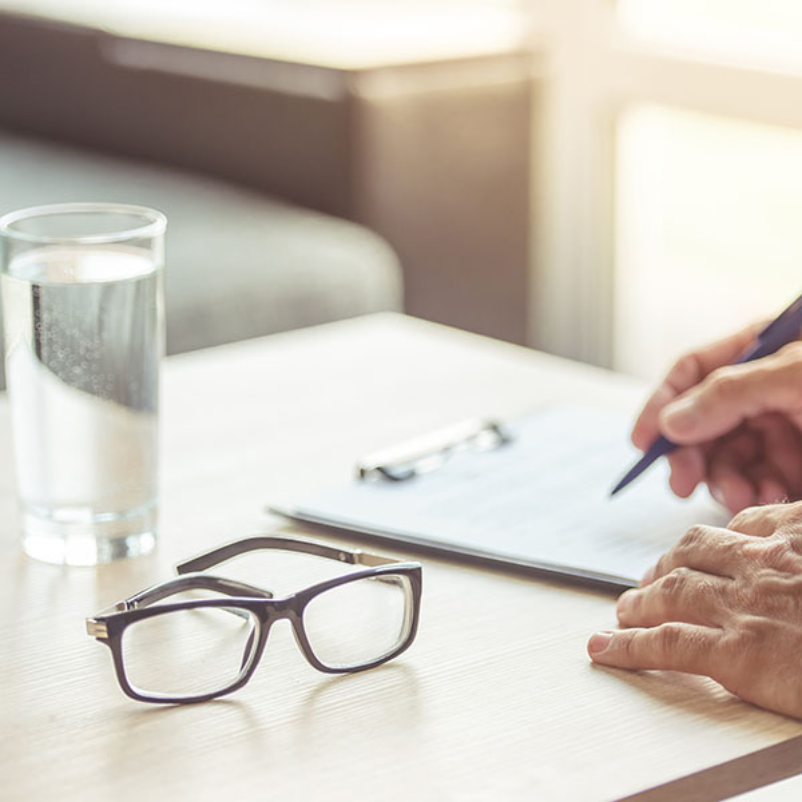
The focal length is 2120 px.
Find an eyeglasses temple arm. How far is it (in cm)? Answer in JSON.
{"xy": [280, 544], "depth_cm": 93.6}
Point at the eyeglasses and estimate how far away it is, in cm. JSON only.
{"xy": [247, 619], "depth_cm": 90.6}
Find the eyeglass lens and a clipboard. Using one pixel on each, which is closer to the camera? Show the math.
Eyeglass lens: at (187, 651), depth ≈ 87.4 cm
Clipboard: at (517, 499), depth ≈ 103.3 cm
Comparison: 87.4 < 103.3
Closer to the camera: eyeglass lens
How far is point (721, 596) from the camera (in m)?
0.85
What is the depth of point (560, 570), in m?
0.94
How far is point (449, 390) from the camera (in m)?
1.24
